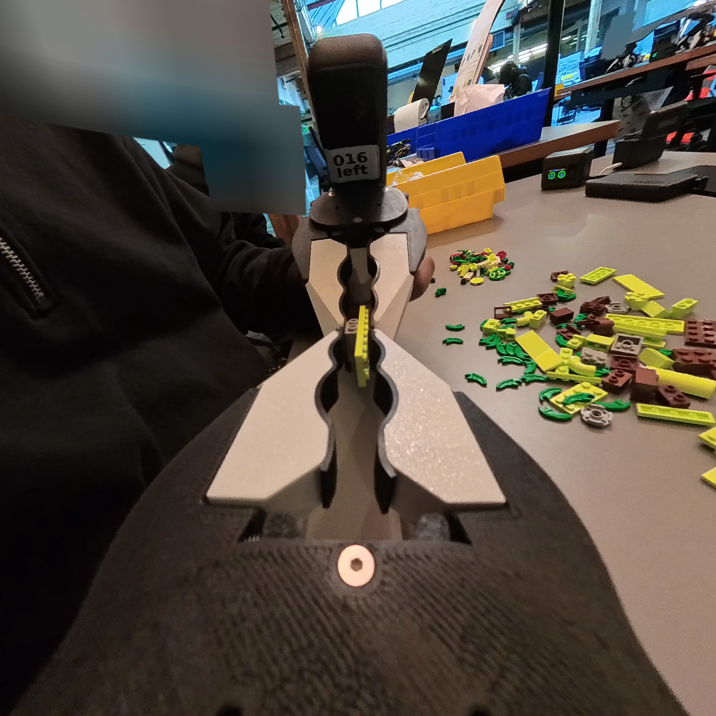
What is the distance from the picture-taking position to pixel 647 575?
5.07 inches

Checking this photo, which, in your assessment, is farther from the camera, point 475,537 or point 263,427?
point 263,427

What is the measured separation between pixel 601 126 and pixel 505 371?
2.876 feet

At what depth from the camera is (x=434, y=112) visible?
3.808 feet

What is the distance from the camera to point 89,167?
0.743 feet

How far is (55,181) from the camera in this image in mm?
200

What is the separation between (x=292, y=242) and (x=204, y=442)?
0.557 feet

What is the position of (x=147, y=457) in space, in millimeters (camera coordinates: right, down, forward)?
(-133, 63, 191)

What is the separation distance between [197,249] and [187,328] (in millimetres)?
137

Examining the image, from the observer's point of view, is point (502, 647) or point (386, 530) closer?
point (502, 647)

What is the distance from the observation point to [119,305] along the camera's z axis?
219 millimetres

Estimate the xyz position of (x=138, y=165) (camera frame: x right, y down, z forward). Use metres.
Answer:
(-0.196, -0.172, 0.268)

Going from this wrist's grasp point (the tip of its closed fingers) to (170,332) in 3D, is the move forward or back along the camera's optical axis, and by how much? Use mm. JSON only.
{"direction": "forward", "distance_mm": 105}

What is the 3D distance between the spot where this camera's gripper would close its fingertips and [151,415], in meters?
0.163

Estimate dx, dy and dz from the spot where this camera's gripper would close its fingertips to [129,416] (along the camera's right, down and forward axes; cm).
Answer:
(-14.6, 5.2, 3.9)

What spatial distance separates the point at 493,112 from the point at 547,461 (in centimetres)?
90.0

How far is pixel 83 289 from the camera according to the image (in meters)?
0.199

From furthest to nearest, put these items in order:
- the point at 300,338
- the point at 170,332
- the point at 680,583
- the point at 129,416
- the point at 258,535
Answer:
the point at 300,338 → the point at 170,332 → the point at 129,416 → the point at 680,583 → the point at 258,535

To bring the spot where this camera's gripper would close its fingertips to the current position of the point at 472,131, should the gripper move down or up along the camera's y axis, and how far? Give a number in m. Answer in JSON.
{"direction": "up", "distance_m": 0.560}

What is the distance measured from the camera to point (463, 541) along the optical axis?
0.060 meters

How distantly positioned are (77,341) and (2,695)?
0.176 meters

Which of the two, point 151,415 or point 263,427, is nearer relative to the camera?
point 263,427

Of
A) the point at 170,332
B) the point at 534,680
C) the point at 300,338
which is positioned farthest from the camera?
the point at 300,338

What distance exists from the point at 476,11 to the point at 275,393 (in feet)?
24.629

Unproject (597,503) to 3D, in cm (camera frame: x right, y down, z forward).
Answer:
(12.4, 7.5, 15.5)

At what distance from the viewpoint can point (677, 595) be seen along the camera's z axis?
0.122 meters

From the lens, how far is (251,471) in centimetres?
6.9
